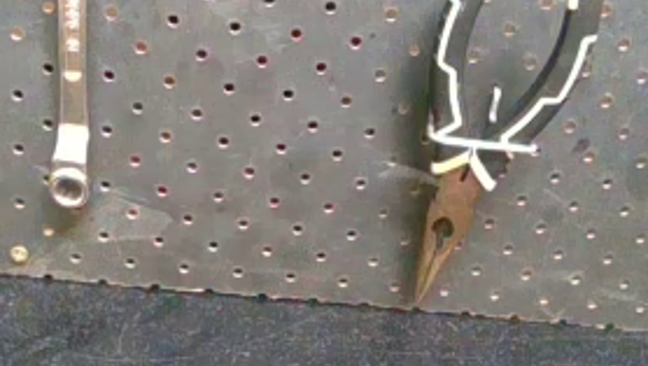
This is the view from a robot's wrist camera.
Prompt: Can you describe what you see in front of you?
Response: I see a grey panel full of small holes, with a shiny metal wrench on the left and a pair of pliers with dark handles and white edging on the right. A dark, rough-looking surface runs along the bottom.

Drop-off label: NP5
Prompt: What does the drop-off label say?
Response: It says NP5.

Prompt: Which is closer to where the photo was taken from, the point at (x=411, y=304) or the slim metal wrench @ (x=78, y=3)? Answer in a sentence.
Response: For the point at (x=411, y=304) versus the slim metal wrench @ (x=78, y=3), closer to the camera is the slim metal wrench @ (x=78, y=3).

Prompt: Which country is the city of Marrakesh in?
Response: Morocco

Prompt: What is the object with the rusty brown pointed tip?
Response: It is a pair of needle-nose pliers.

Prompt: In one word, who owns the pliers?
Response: Unknown

